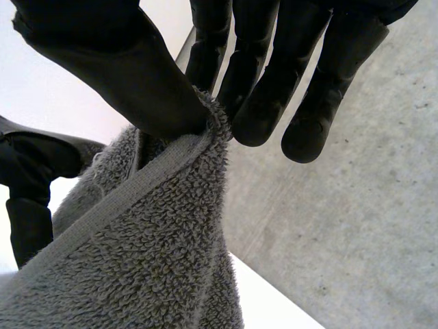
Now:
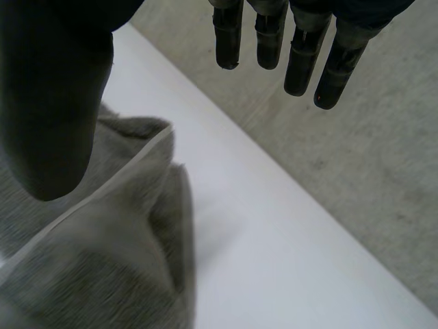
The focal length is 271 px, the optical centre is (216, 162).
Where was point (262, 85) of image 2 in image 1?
[255, 218]
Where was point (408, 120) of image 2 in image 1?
[391, 240]
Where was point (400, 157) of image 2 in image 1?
[396, 277]
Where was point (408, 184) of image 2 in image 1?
[413, 304]
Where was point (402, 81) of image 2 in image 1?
[373, 207]
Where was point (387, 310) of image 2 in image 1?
out of view
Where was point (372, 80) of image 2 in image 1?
[349, 208]
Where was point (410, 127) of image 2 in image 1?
[395, 246]
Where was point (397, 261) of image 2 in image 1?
out of view
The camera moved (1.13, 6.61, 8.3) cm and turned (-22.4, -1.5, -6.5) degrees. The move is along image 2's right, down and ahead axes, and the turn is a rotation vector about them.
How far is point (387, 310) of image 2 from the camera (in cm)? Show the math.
Match in image 1: out of view, so can't triangulate
Depth: about 47.3 cm
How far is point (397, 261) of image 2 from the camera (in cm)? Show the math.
Match in image 1: out of view, so can't triangulate
Depth: about 59.8 cm
